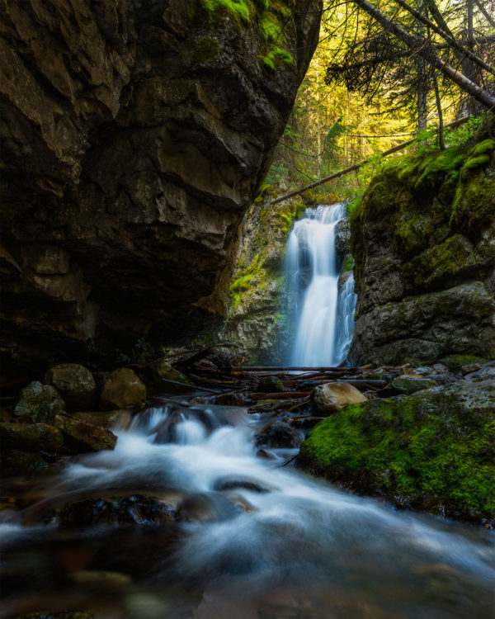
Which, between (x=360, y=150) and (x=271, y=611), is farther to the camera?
(x=360, y=150)

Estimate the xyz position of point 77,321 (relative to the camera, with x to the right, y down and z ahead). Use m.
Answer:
(-3.37, 0.24, 6.62)

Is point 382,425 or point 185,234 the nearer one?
point 382,425

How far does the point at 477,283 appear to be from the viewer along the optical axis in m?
7.56

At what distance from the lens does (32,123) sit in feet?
11.1

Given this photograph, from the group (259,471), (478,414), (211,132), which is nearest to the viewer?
(478,414)

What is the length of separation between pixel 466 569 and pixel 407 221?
918cm

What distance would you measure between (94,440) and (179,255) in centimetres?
351

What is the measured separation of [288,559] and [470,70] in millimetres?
10350

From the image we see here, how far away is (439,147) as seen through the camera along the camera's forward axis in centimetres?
952

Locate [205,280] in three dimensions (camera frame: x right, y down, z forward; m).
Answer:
(-0.95, -0.65, 7.45)

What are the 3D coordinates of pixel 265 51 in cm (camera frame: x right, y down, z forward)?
(29, -424, 549)

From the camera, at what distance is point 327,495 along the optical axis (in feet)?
10.3

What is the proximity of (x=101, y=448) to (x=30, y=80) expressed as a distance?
14.7 feet

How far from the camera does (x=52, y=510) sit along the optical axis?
2.85 m

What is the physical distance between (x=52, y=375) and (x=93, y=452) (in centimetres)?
222

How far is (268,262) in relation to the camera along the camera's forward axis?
75.6ft

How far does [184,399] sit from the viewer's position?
805 cm

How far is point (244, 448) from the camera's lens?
5.14 m

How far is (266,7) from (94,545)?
7.58 metres

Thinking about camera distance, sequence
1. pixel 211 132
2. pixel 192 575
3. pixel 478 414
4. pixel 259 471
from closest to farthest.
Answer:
pixel 192 575
pixel 478 414
pixel 259 471
pixel 211 132

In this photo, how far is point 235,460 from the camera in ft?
16.0

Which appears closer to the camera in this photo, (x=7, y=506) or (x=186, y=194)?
(x=7, y=506)
